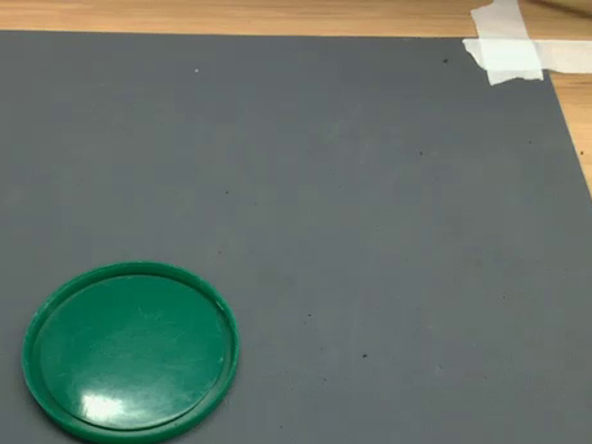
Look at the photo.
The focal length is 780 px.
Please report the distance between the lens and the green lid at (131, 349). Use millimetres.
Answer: I'd say 316mm.
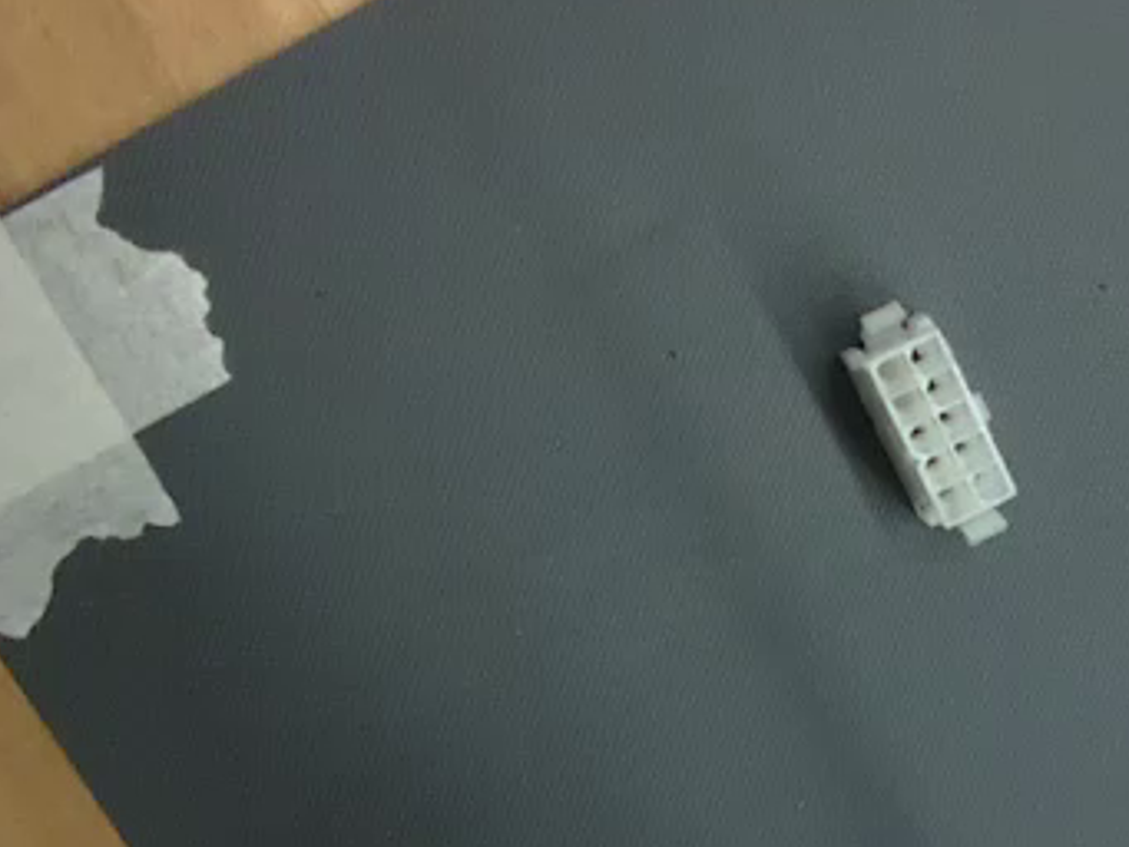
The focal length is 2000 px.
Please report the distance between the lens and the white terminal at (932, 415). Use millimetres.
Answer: I'd say 247mm.
